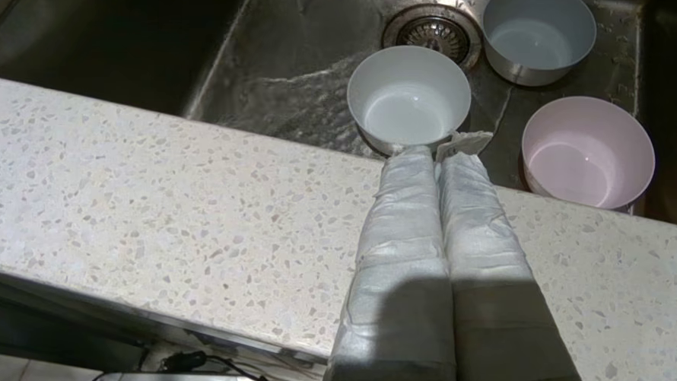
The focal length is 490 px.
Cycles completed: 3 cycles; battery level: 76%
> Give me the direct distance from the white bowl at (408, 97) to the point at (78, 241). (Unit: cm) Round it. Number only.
37
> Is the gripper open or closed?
Closed, or nearly so
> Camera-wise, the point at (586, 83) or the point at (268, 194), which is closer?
point at (268, 194)
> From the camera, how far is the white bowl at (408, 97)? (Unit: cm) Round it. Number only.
53
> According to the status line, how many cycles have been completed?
3 cycles
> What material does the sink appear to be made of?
The sink appears to be made of metal.
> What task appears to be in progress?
Handling bowls at a sink
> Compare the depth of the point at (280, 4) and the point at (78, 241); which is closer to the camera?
point at (78, 241)
